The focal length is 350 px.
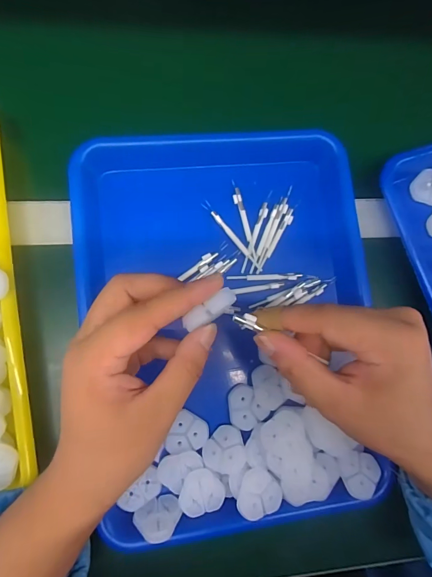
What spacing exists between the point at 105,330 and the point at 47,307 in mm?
145

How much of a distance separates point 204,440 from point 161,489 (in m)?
0.05

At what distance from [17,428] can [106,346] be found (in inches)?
5.55

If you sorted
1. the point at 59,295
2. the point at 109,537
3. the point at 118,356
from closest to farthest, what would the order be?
1. the point at 118,356
2. the point at 109,537
3. the point at 59,295

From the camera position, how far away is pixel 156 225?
33.0 centimetres

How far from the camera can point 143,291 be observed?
8.73 inches

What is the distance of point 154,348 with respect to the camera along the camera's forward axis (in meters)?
0.26

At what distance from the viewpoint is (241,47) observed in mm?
420

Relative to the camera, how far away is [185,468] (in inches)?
11.25

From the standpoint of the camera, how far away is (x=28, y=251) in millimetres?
299

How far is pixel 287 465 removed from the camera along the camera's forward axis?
0.900 ft

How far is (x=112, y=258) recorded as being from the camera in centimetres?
31.6

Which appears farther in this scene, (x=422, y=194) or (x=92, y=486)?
(x=422, y=194)

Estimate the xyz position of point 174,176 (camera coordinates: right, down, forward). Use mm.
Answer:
(-39, -105, 329)

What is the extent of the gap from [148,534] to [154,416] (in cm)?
12.8

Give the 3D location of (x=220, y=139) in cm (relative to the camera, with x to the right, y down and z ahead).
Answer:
(0.4, -13.9, 32.7)

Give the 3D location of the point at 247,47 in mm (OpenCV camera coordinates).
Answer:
(38, -287, 418)

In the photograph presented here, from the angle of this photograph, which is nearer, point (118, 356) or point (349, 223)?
point (118, 356)

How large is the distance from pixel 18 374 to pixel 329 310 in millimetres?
233

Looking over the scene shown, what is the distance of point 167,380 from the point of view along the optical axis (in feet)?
0.67

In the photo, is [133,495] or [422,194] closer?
[133,495]

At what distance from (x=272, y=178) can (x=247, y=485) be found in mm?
270

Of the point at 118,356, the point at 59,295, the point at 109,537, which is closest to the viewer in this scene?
the point at 118,356
